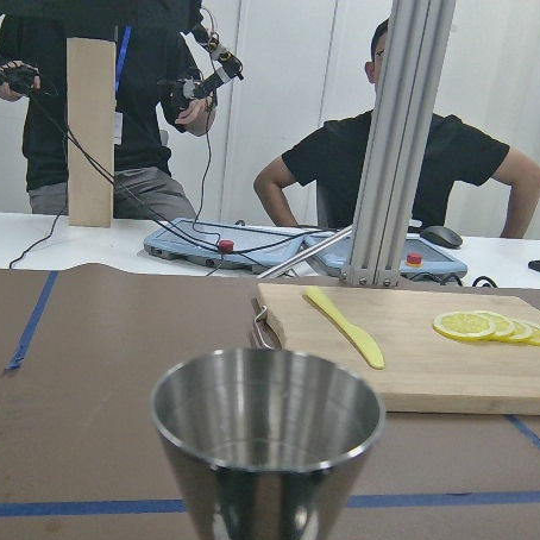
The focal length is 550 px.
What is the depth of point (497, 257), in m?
1.313
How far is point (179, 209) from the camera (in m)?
1.490
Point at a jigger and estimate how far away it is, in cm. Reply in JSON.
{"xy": [268, 433], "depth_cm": 21.1}
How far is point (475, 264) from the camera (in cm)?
124.3
